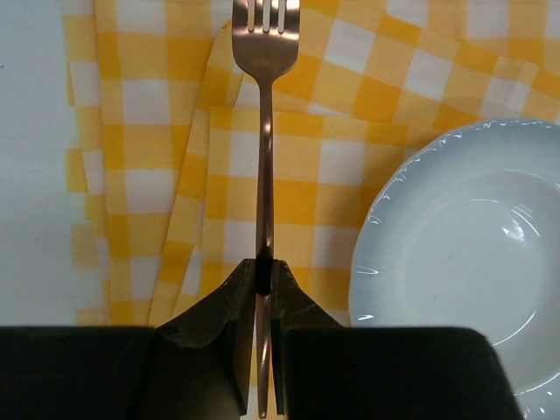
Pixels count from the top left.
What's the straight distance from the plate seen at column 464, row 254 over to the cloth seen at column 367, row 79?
Around 12.2 cm
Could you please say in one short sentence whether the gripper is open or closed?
The gripper is nearly closed.
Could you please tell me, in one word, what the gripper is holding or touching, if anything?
Fork
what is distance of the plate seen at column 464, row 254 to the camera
Around 21.2 cm
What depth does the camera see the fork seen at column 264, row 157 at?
Around 13.9 cm
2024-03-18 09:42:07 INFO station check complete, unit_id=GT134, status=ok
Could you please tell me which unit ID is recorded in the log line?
The unit ID is GT134.
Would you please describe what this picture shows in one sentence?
A dark gripper is at a copper-coloured fork lying over yellow and white checked cloth, with white dishware to the right.
